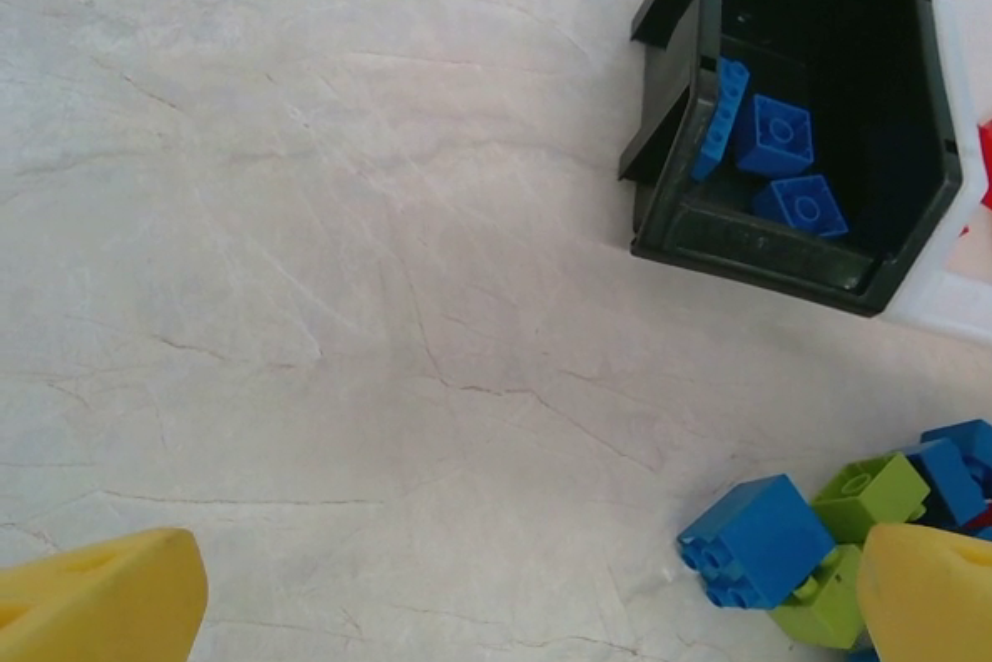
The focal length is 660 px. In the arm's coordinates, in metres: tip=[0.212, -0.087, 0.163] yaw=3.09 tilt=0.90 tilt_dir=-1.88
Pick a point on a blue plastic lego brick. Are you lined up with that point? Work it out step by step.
Blue plastic lego brick: pixel (759, 542)
Where the gripper would land if lowered vertically: (395, 585)
Error right in the picture ≈ 0.123 m
Error up in the picture ≈ 0.013 m
Picture right, in the arm's axes = (cos(yaw), sin(yaw)) = (cos(3.09), sin(3.09)) = (-0.999, 0.052)
Picture up, in the arm's axes = (-sin(yaw), cos(yaw)) = (-0.052, -0.999)
Move = error right × picture right + error up × picture up = 0.123 × (-0.999, 0.052) + 0.013 × (-0.052, -0.999) = (-0.124, -0.007) m
New position = tip + move = (0.212, -0.087) + (-0.124, -0.007) = (0.088, -0.094) m
Length of the move = √((-0.124)² + (-0.007)²) = 0.124 m
Lined up (within 0.02 m)? 0.124 ≥ 0.02, so no
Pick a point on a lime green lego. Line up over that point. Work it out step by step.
Lime green lego: pixel (822, 614)
Where the gripper would land if lowered vertically: (395, 585)
Error right in the picture ≈ 0.148 m
Error up in the picture ≈ -0.010 m
Picture right, in the arm's axes = (cos(yaw), sin(yaw)) = (cos(3.09), sin(3.09)) = (-0.999, 0.052)
Picture up, in the arm's axes = (-sin(yaw), cos(yaw)) = (-0.052, -0.999)
Move = error right × picture right + error up × picture up = 0.148 × (-0.999, 0.052) + (-0.010) × (-0.052, -0.999) = (-0.147, 0.018) m
New position = tip + move = (0.212, -0.087) + (-0.147, 0.018) = (0.065, -0.069) m
Length of the move = √((-0.147)² + 0.018²) = 0.148 m
Lined up to begin with (within 0.02 m)? 0.148 ≥ 0.02, so no
